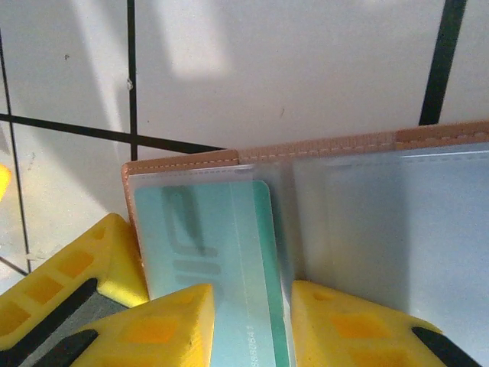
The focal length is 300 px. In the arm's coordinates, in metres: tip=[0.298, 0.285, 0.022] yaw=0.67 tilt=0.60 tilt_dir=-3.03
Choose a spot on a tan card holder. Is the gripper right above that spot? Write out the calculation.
Tan card holder: at (322, 147)
Where the gripper would land: (253, 295)
Error right in the picture ≈ 0.019 m
Error up in the picture ≈ 0.046 m
Picture right, in the arm's axes = (cos(yaw), sin(yaw)) = (cos(0.67), sin(0.67)) = (0.784, 0.621)
Picture up, in the arm's axes = (-sin(yaw), cos(yaw)) = (-0.621, 0.784)
Move = error right × picture right + error up × picture up = 0.019 × (0.784, 0.621) + 0.046 × (-0.621, 0.784) = (-0.014, 0.048) m
New position = tip + move = (0.298, 0.285) + (-0.014, 0.048) = (0.284, 0.333) m
Distance to move = √((-0.014)² + 0.048²) = 0.050 m
Lined up (within 0.02 m)? 0.050 ≥ 0.02, so no
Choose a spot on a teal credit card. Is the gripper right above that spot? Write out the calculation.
Teal credit card: at (202, 229)
Where the gripper would land: (253, 295)
Error right in the picture ≈ -0.018 m
Error up in the picture ≈ 0.019 m
Picture right, in the arm's axes = (cos(yaw), sin(yaw)) = (cos(0.67), sin(0.67)) = (0.784, 0.621)
Picture up, in the arm's axes = (-sin(yaw), cos(yaw)) = (-0.621, 0.784)
Move = error right × picture right + error up × picture up = -0.018 × (0.784, 0.621) + 0.019 × (-0.621, 0.784) = (-0.026, 0.004) m
New position = tip + move = (0.298, 0.285) + (-0.026, 0.004) = (0.272, 0.289) m
Distance to move = √((-0.026)² + 0.004²) = 0.026 m
Lined up (within 0.02 m)? 0.026 ≥ 0.02, so no
